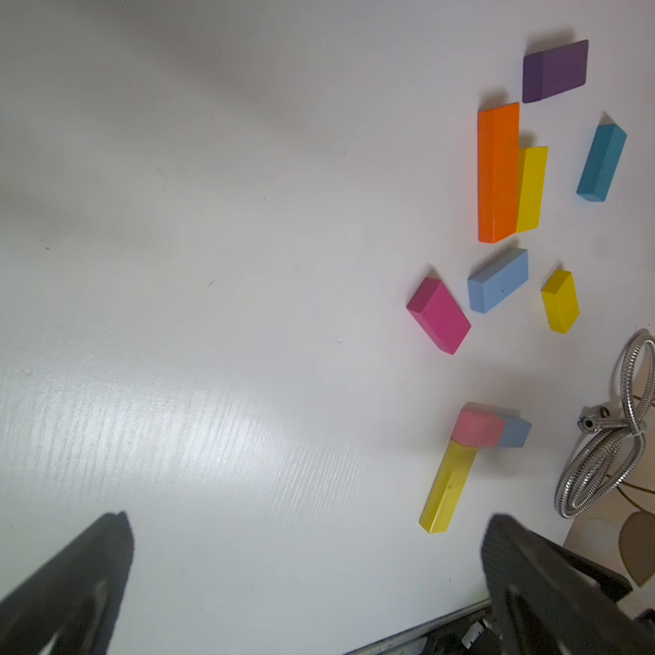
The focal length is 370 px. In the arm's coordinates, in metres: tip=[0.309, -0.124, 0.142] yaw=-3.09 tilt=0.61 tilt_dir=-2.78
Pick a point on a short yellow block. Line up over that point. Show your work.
Short yellow block: pixel (456, 462)
Going straight down, the gripper lands at: (178, 365)
Gap right in the image ~ 0.239 m
Gap up in the image ~ -0.143 m
Image right, in the arm's axes = (cos(yaw), sin(yaw)) = (cos(-3.09), sin(-3.09)) = (-0.999, -0.052)
Image up, in the arm's axes = (-sin(yaw), cos(yaw)) = (0.052, -0.999)
Move = gap right * image right + gap up * image up = 0.239 * (-0.999, -0.052) + (-0.143) * (0.052, -0.999) = (-0.246, 0.130) m
Goal = tip + move = (0.309, -0.124) + (-0.246, 0.130) = (0.063, 0.006) m
Length of the move = sqrt((-0.246)**2 + 0.130**2) = 0.278 m
Lined up before moving (within 0.02 m)? 0.278 >= 0.02, so no
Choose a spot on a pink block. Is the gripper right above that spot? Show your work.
Pink block: pixel (434, 308)
Going straight down, the gripper lands at: (178, 365)
Gap right in the image ~ 0.182 m
Gap up in the image ~ 0.008 m
Image right, in the arm's axes = (cos(yaw), sin(yaw)) = (cos(-3.09), sin(-3.09)) = (-0.999, -0.052)
Image up, in the arm's axes = (-sin(yaw), cos(yaw)) = (0.052, -0.999)
Move = gap right * image right + gap up * image up = 0.182 * (-0.999, -0.052) + 0.008 * (0.052, -0.999) = (-0.181, -0.017) m
Goal = tip + move = (0.309, -0.124) + (-0.181, -0.017) = (0.128, -0.141) m
Length of the move = sqrt((-0.181)**2 + (-0.017)**2) = 0.182 m
Lined up (within 0.02 m)? 0.182 >= 0.02, so no
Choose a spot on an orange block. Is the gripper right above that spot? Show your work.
Orange block: pixel (496, 121)
Going straight down, the gripper lands at: (178, 365)
Gap right in the image ~ 0.224 m
Gap up in the image ~ 0.129 m
Image right, in the arm's axes = (cos(yaw), sin(yaw)) = (cos(-3.09), sin(-3.09)) = (-0.999, -0.052)
Image up, in the arm's axes = (-sin(yaw), cos(yaw)) = (0.052, -0.999)
Move = gap right * image right + gap up * image up = 0.224 * (-0.999, -0.052) + 0.129 * (0.052, -0.999) = (-0.217, -0.141) m
Goal = tip + move = (0.309, -0.124) + (-0.217, -0.141) = (0.092, -0.265) m
Length of the move = sqrt((-0.217)**2 + (-0.141)**2) = 0.259 m
Lined up (within 0.02 m)? 0.259 >= 0.02, so no
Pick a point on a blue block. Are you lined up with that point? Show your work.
Blue block: pixel (609, 140)
Going straight down, the gripper lands at: (178, 365)
Gap right in the image ~ 0.391 m
Gap up in the image ~ 0.130 m
Image right, in the arm's axes = (cos(yaw), sin(yaw)) = (cos(-3.09), sin(-3.09)) = (-0.999, -0.052)
Image up, in the arm's axes = (-sin(yaw), cos(yaw)) = (0.052, -0.999)
Move = gap right * image right + gap up * image up = 0.391 * (-0.999, -0.052) + 0.130 * (0.052, -0.999) = (-0.384, -0.150) m
Goal = tip + move = (0.309, -0.124) + (-0.384, -0.150) = (-0.075, -0.274) m
Length of the move = sqrt((-0.384)**2 + (-0.150)**2) = 0.412 m
Lined up (within 0.02 m)? 0.412 >= 0.02, so no
